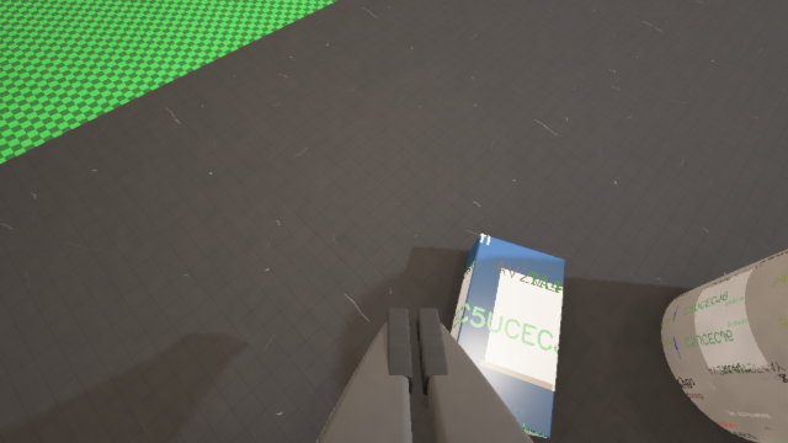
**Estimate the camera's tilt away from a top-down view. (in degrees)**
28 degrees

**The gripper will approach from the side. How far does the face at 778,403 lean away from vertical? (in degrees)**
3 degrees

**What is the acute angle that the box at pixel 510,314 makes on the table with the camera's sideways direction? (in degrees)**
72 degrees

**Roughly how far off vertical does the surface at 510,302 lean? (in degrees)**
90 degrees

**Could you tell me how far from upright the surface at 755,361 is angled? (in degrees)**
2 degrees

